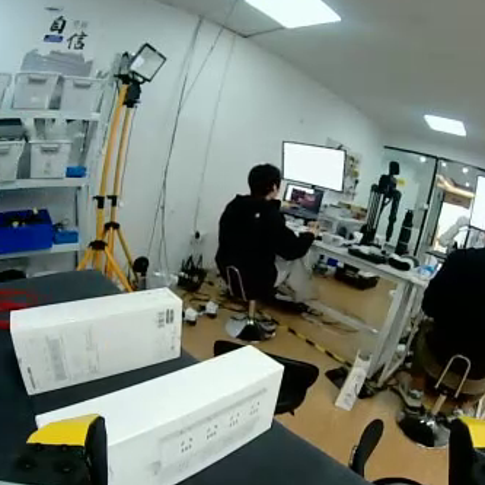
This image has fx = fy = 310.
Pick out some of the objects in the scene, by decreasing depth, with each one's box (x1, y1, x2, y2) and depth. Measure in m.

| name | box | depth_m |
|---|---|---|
| computer monitor | [283, 141, 347, 192] | 2.349 |
| yellow tripod | [77, 82, 147, 291] | 1.771 |
| white desk | [309, 240, 428, 386] | 1.691 |
| white plastic bin | [29, 140, 70, 179] | 1.286 |
| white plastic bin | [60, 76, 103, 114] | 1.270 |
| black chair | [214, 339, 319, 415] | 0.843 |
| white power strip box | [10, 288, 182, 395] | 0.338 |

